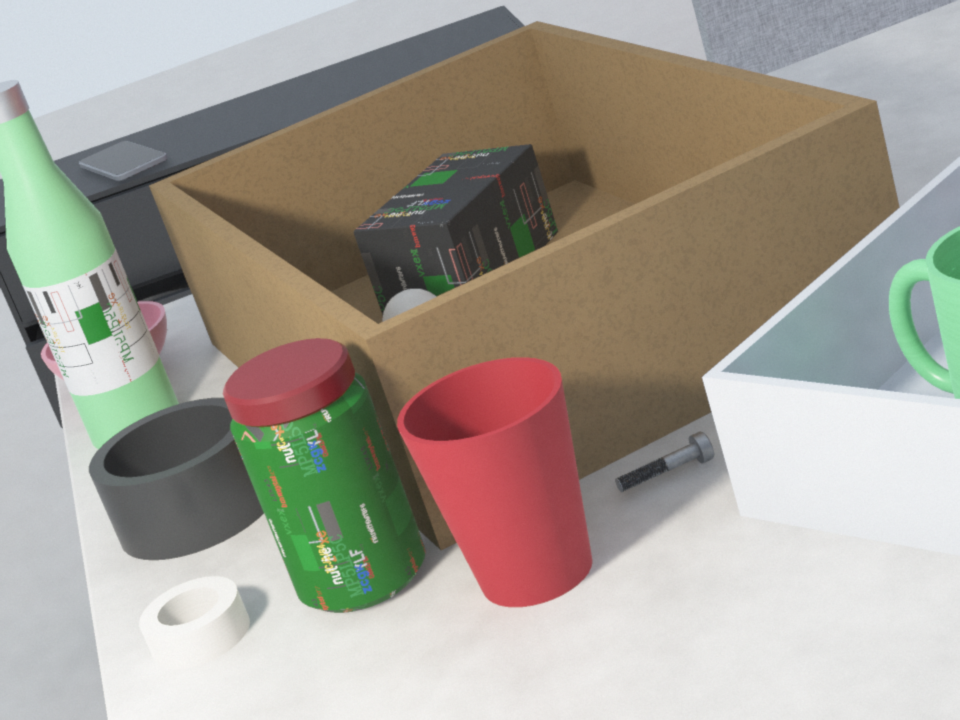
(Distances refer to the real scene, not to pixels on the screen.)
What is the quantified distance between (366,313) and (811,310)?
41.6cm

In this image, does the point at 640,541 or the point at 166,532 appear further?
the point at 166,532

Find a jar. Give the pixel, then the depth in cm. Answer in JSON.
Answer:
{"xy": [324, 475], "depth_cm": 84.8}

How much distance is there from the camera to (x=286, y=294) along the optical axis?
978 mm

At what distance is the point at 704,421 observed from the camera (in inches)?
37.48

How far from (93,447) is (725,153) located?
435 millimetres

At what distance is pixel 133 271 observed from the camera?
2.184m

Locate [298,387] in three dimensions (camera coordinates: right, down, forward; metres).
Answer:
(-0.083, 0.013, 0.835)

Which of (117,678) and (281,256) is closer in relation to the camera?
(117,678)

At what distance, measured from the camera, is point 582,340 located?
3.000 feet

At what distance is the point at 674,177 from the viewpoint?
3.870 feet

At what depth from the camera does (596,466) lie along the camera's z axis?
93.8 cm

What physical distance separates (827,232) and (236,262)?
33.9 cm

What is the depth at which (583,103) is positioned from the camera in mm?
1259

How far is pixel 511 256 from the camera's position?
119.5 centimetres

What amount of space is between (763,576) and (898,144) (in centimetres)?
49.7

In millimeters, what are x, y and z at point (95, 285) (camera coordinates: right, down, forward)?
(-232, -45, 1106)

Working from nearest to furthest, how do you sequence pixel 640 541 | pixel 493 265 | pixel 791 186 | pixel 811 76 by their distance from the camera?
pixel 640 541 → pixel 791 186 → pixel 493 265 → pixel 811 76
